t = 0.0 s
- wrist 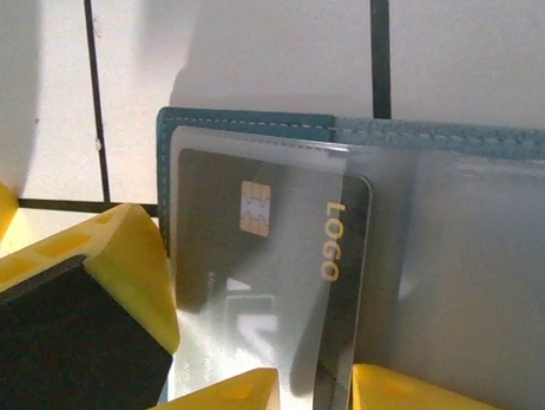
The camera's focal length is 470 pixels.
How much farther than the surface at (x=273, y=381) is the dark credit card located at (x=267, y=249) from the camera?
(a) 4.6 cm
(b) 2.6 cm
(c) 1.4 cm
b

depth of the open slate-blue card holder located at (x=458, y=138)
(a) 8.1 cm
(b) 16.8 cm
a

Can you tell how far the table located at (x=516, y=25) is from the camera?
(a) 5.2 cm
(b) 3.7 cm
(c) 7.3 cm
c

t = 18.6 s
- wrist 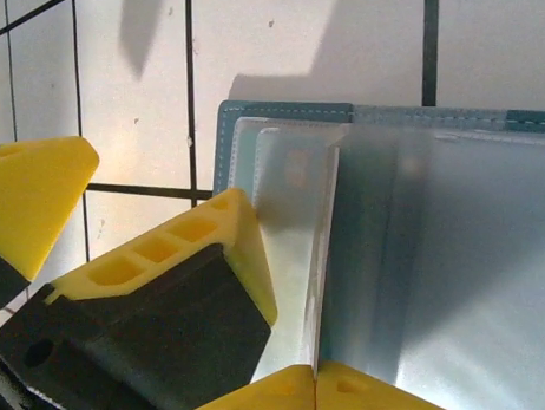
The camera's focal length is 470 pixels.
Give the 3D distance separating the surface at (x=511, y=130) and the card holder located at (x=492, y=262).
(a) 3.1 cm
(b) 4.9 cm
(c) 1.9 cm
a

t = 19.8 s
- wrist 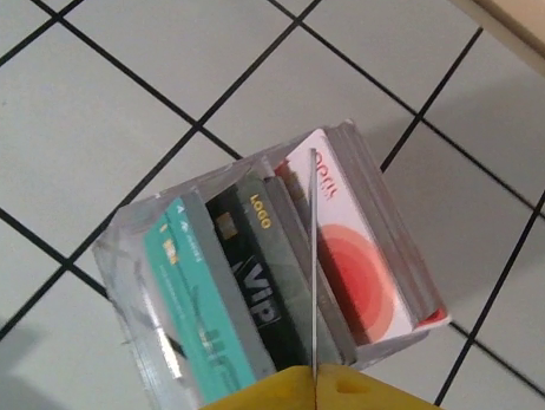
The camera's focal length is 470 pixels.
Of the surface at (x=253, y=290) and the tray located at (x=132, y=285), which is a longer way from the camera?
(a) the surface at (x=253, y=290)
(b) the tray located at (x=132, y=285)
b

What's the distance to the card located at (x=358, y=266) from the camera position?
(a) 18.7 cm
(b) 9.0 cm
a

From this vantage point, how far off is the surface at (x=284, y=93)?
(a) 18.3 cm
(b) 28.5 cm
b

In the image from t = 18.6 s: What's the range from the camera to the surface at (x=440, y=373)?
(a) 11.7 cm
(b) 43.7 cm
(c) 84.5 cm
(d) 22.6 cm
a

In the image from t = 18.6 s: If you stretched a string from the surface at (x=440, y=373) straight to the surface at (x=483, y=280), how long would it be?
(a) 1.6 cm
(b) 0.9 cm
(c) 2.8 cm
c

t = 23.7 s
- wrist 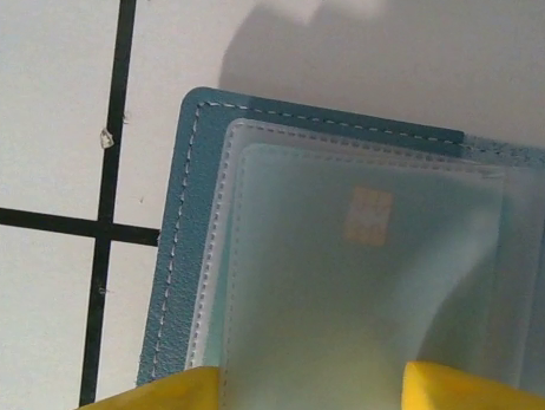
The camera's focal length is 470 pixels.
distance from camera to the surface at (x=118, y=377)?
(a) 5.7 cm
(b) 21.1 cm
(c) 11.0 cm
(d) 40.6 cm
c

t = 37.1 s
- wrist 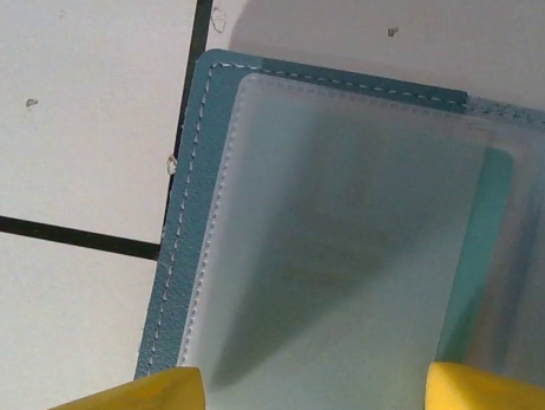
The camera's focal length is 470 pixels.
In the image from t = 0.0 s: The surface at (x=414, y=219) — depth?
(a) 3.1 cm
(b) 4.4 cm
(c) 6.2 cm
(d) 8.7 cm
d

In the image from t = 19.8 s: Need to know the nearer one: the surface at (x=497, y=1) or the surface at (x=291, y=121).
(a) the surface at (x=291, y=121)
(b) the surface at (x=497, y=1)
a

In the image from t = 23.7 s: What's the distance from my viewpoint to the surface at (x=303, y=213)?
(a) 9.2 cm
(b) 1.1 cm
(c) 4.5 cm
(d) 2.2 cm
a

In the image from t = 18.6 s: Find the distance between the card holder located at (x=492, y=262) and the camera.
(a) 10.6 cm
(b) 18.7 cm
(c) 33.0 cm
a

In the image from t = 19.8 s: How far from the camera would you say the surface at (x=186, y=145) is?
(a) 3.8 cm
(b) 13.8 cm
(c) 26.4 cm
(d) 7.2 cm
c

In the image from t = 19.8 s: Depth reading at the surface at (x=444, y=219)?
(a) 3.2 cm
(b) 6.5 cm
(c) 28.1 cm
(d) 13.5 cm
c

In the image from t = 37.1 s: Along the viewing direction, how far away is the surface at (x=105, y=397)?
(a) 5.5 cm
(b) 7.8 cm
b

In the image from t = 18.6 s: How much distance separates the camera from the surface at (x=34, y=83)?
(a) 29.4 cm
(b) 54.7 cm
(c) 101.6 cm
a

